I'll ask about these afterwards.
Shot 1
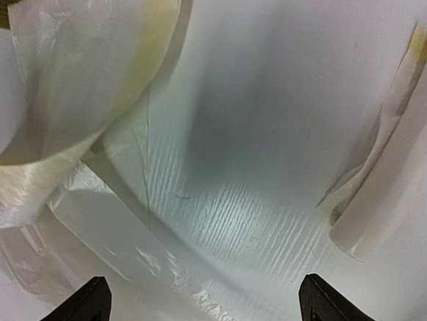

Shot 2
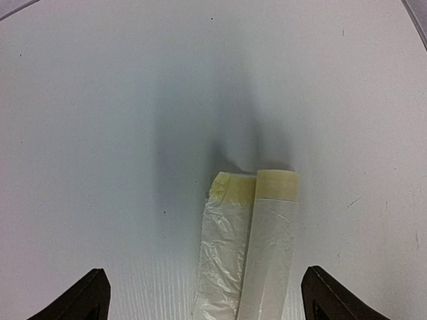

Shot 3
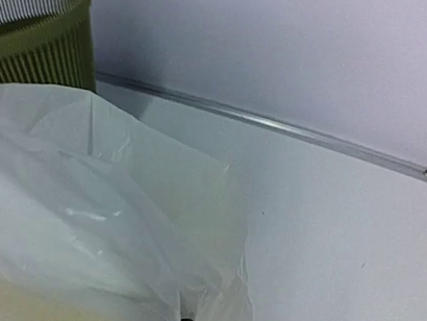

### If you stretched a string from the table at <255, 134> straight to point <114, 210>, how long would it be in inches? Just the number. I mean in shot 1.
5

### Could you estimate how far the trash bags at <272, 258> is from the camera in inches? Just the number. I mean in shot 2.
8

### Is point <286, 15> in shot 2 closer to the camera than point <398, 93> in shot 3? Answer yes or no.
Yes

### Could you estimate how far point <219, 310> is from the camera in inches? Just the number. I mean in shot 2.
9

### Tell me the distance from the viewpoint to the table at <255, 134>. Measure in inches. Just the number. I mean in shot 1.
6

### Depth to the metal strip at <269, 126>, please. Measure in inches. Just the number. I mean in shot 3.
23

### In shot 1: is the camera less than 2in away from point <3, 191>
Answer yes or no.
No

